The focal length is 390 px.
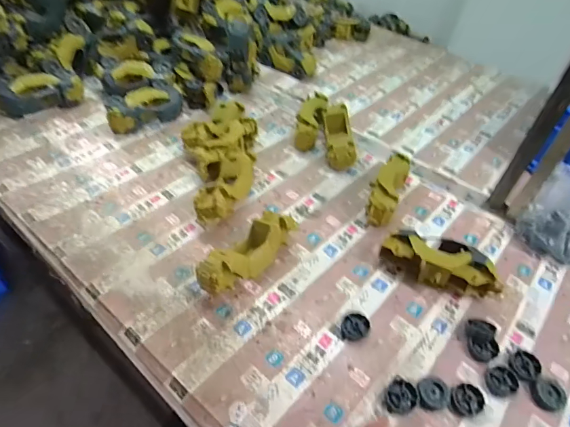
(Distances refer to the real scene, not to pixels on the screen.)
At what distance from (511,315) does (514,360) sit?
2.82 inches

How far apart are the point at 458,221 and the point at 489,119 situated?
0.37 metres

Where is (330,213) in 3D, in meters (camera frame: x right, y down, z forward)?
(0.080, 0.001, 0.680)

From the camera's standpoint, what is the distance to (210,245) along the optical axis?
612mm

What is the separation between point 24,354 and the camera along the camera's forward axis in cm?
115.0

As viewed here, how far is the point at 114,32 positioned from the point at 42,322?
2.805 ft

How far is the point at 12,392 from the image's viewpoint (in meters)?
1.10

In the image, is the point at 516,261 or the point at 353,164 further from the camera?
the point at 353,164

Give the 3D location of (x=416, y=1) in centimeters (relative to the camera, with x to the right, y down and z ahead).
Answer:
(70.5, -113.6, 210.5)

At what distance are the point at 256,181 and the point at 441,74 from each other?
2.230 ft

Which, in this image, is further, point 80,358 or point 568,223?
point 80,358

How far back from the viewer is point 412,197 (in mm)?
713

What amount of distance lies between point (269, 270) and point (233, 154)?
239 millimetres

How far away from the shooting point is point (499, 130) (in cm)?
87.1

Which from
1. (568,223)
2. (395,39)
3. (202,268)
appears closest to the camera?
(202,268)

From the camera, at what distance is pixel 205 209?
24.05 inches

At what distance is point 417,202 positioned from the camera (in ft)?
2.31

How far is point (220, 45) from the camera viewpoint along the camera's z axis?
3.298 feet

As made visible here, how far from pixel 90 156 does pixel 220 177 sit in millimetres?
258

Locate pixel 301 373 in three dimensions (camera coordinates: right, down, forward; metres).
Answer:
(0.021, 0.198, 0.479)

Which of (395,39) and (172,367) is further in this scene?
(395,39)

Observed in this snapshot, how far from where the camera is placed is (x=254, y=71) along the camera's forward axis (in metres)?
0.96

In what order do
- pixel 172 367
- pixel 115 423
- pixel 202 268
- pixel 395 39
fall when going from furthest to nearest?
pixel 395 39 → pixel 115 423 → pixel 202 268 → pixel 172 367
